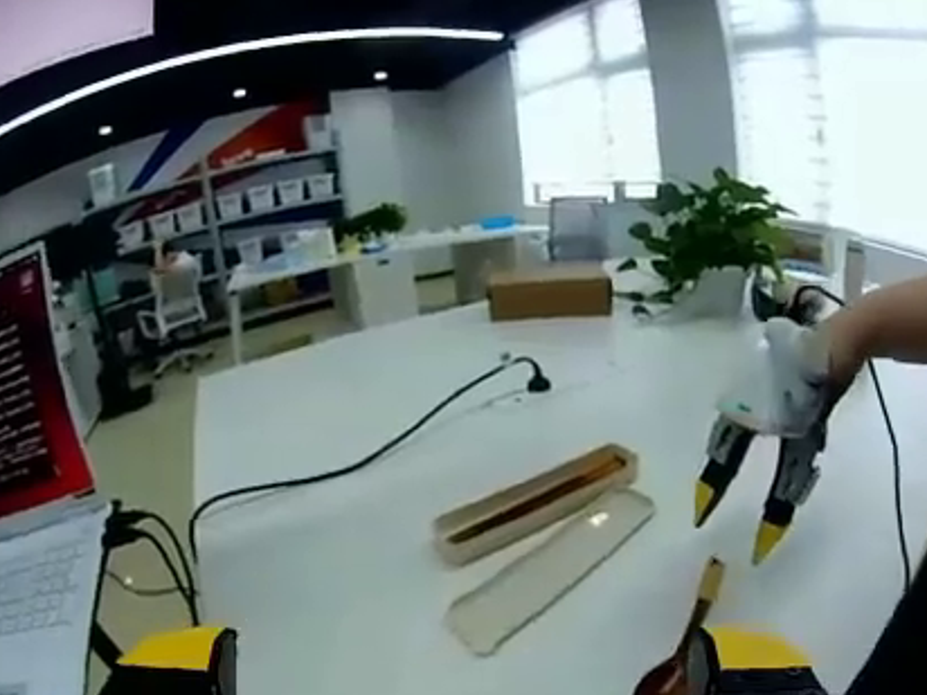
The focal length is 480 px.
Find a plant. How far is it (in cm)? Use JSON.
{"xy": [385, 219], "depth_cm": 320.7}
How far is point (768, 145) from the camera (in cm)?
210.5
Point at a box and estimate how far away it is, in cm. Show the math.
Location: (570, 289)
Opposite edges: (488, 294), (609, 288)
Size in the image = sqrt((609 - 488)^2 + (294 - 288)^2) = 121 px
True size ≈ 29.5 cm
Depth = focal length * true size / size in the image = 480 * 29.5 / 121 = 117.0 cm
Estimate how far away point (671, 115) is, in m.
2.55
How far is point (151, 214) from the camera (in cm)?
403.5
